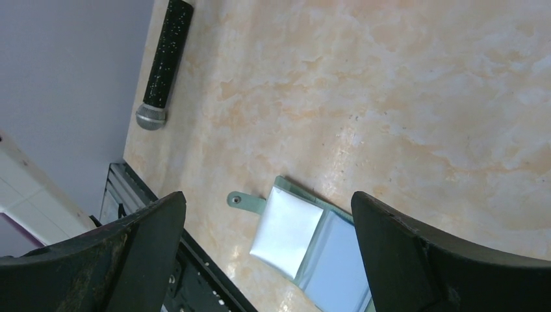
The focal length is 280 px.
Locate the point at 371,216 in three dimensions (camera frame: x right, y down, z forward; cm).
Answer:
(4.1, 2.5, 12.0)

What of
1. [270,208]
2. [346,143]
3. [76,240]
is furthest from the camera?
[270,208]

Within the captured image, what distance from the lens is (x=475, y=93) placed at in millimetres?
212

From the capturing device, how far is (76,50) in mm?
579

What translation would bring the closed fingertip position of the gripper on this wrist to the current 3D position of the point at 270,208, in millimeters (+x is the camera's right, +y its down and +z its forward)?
(-2, 35, 157)

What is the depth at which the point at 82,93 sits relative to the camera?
617 mm

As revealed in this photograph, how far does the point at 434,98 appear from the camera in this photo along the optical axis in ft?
0.758

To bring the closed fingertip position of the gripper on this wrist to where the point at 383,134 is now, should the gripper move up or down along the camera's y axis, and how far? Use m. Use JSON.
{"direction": "up", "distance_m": 0.042}

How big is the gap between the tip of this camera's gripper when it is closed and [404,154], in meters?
0.153

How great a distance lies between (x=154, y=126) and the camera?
510 millimetres

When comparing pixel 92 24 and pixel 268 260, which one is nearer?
pixel 268 260

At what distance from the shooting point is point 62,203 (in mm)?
369

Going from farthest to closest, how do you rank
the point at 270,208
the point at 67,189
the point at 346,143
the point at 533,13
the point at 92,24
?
1. the point at 67,189
2. the point at 92,24
3. the point at 270,208
4. the point at 346,143
5. the point at 533,13

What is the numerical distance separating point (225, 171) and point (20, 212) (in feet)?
0.826

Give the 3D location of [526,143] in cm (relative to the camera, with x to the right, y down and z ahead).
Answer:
(17.3, -1.0, 19.2)

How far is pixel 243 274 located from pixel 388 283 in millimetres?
306

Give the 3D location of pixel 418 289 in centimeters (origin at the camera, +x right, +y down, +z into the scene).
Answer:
(4.2, 3.9, 8.2)

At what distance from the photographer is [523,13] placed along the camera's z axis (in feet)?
0.642

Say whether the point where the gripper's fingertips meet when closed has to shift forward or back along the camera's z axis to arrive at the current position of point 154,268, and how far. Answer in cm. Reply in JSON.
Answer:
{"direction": "back", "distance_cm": 4.1}

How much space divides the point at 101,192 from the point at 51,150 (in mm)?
160

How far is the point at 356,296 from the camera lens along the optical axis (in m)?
0.258

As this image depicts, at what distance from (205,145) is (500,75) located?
0.370 meters

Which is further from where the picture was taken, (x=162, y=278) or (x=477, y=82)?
(x=477, y=82)

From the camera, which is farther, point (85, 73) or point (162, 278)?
point (85, 73)

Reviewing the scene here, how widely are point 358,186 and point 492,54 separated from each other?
0.147m

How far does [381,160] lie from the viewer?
0.258 m

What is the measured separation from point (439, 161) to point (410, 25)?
122 millimetres
